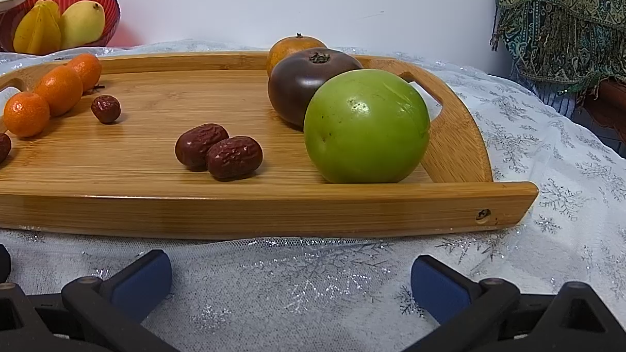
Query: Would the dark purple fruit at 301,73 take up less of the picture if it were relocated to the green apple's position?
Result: no
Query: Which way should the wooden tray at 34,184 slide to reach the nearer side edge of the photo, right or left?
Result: left
